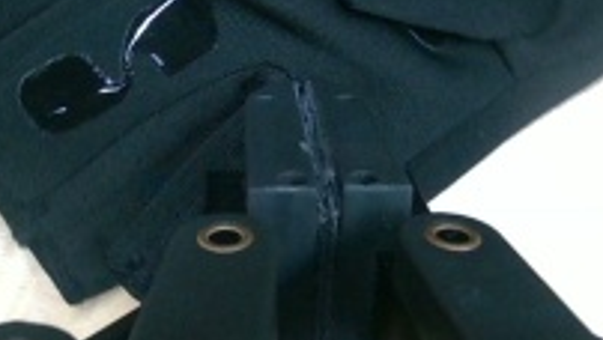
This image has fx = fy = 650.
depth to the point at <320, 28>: 0.110 metres.
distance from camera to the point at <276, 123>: 0.095 metres.
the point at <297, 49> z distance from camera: 0.111 metres.
